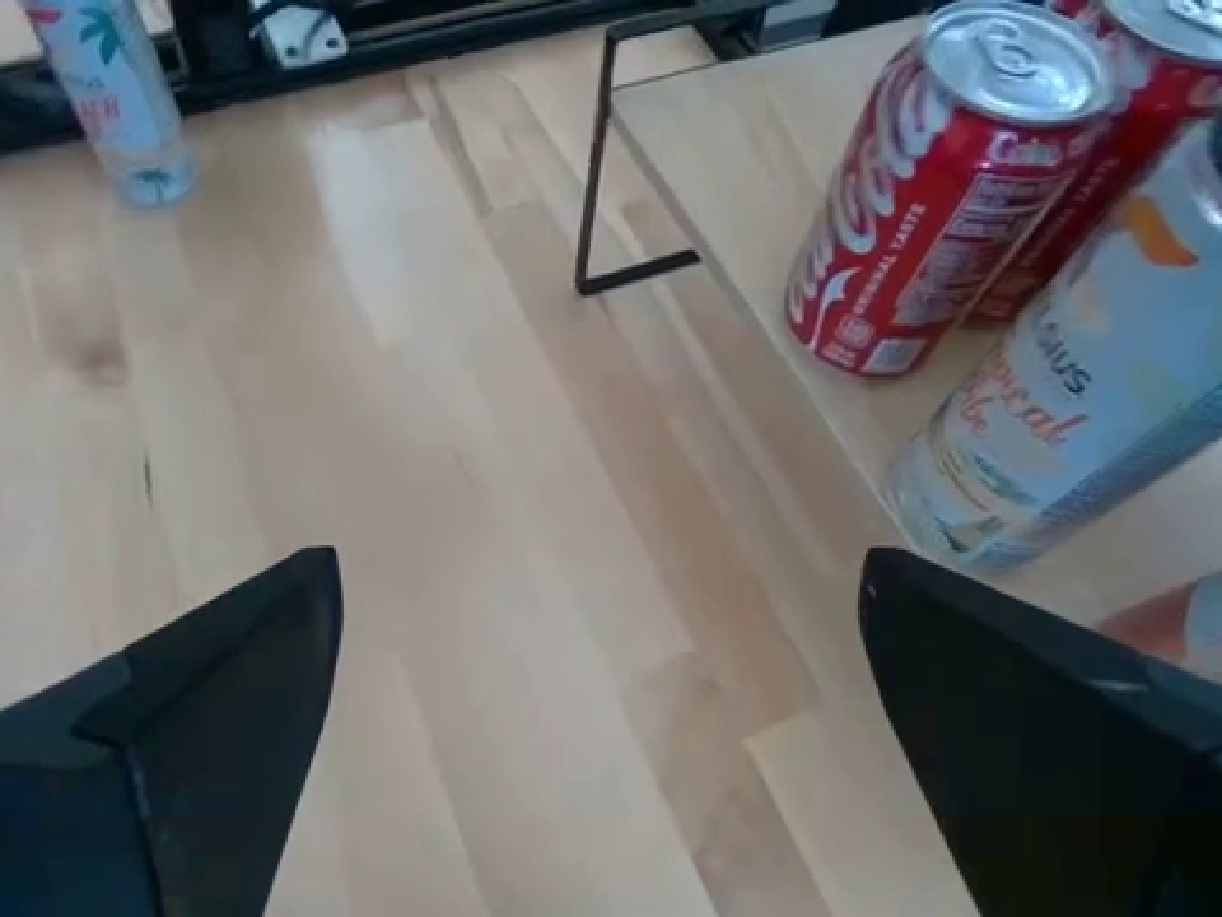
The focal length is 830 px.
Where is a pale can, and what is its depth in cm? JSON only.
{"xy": [126, 110], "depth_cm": 48.6}
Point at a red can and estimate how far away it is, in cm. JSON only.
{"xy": [1187, 47], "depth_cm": 24.0}
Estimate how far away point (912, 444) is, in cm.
29.1
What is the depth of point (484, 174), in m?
0.581
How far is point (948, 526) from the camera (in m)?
0.273
